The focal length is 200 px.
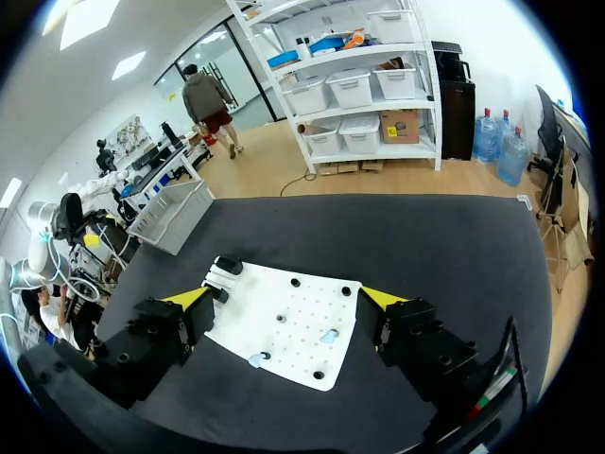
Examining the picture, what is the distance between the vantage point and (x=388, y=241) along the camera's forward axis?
290 mm

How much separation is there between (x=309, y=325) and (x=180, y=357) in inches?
8.40

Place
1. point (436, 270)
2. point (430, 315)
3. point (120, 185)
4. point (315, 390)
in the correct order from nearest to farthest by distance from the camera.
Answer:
point (430, 315) < point (315, 390) < point (436, 270) < point (120, 185)

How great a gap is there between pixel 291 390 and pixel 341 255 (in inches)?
8.57

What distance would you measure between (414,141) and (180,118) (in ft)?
15.44

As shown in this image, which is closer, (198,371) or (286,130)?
(198,371)

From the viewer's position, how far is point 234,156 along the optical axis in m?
2.94

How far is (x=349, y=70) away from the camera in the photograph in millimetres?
1187

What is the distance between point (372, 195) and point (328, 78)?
1218 mm

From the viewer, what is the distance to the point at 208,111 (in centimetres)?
217.0

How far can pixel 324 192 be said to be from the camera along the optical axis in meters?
1.60

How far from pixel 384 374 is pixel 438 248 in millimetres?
196

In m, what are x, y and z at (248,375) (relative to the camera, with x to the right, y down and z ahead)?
(-0.062, 0.224, 0.222)

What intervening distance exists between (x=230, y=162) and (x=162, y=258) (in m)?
2.63

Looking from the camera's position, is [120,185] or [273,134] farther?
[273,134]

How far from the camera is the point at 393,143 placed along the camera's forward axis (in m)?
1.41

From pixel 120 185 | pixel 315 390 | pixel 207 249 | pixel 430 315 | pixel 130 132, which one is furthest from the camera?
pixel 130 132

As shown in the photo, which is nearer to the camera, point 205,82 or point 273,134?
point 205,82

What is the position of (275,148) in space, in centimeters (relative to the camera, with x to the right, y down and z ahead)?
(-20.7, -97.7, 256.6)

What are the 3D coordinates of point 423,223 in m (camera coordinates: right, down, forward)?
(0.220, 0.005, 0.279)

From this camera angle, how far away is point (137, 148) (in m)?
3.10

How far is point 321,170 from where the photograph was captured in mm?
1787

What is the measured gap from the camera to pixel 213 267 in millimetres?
389
